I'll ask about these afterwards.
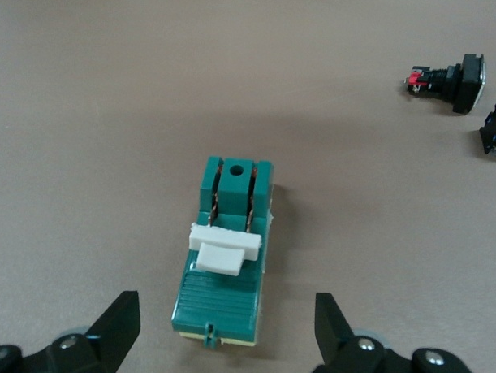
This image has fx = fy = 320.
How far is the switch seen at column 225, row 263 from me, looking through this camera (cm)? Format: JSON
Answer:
{"estimate_cm": 15.8}
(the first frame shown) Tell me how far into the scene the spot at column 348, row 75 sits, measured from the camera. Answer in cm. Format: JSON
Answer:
{"estimate_cm": 34.4}
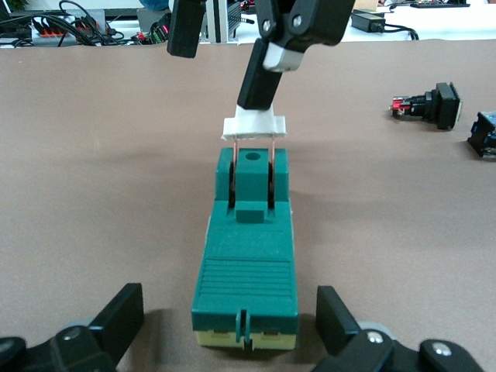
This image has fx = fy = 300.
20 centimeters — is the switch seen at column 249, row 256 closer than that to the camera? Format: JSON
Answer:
{"estimate": true}
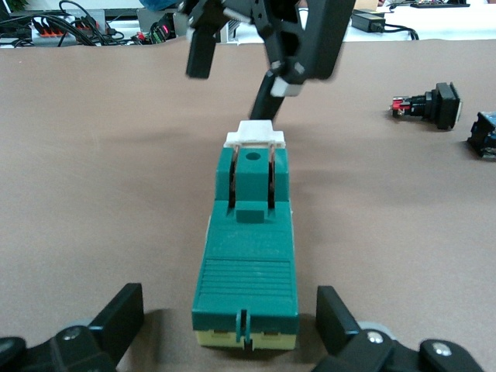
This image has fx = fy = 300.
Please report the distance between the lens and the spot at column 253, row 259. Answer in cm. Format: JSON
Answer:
{"estimate_cm": 13.7}
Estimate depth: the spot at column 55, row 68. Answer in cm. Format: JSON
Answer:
{"estimate_cm": 50.9}
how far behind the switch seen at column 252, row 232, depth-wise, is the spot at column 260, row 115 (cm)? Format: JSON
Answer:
{"estimate_cm": 9.9}
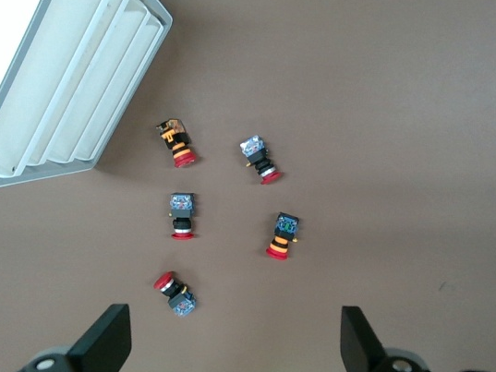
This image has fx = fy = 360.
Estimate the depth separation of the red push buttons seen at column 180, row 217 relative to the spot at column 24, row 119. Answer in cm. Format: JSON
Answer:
{"estimate_cm": 21.2}
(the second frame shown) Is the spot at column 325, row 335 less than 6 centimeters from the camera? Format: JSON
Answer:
{"estimate": false}
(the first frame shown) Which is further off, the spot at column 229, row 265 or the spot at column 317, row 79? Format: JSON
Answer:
{"estimate": "spot at column 317, row 79"}
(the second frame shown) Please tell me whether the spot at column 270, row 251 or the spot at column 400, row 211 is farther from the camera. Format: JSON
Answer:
{"estimate": "spot at column 400, row 211"}
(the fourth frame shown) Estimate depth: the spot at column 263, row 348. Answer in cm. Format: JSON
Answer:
{"estimate_cm": 66.2}
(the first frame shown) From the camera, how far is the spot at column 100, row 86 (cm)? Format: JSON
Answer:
{"estimate_cm": 34.1}
